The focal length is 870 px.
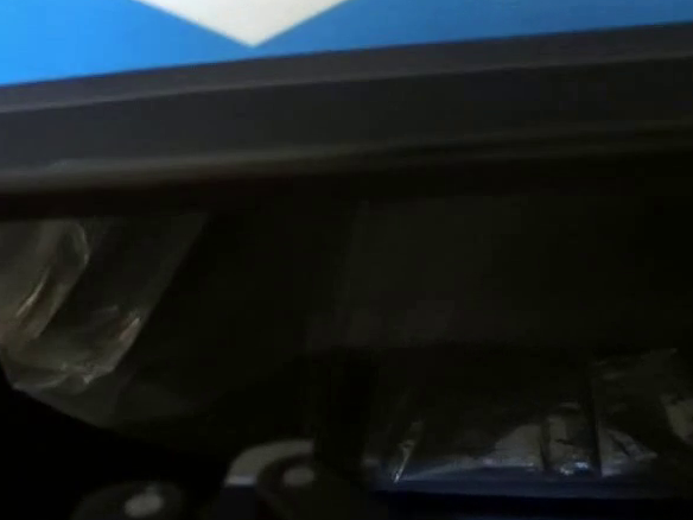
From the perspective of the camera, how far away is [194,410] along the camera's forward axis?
0.45 meters

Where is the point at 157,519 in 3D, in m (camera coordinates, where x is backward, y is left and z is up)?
(-0.107, 0.022, -0.031)

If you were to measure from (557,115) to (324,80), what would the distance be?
4.7 cm

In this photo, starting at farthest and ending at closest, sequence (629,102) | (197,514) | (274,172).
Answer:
(274,172), (629,102), (197,514)

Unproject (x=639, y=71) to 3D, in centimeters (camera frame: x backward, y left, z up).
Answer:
(-15.1, -5.2, 3.4)

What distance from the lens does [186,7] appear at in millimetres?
191

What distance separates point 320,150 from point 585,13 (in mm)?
56

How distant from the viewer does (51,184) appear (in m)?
0.19

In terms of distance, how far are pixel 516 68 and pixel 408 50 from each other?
0.86 inches

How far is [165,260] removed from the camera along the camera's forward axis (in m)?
0.38

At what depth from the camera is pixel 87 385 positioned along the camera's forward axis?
1.228 feet

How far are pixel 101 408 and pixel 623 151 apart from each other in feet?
1.00

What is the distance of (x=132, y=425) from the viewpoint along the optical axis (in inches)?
16.67

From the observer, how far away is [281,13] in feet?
0.60

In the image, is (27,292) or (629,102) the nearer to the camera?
(629,102)

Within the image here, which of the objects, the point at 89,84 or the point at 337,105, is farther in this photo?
the point at 89,84

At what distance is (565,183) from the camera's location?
16.2cm
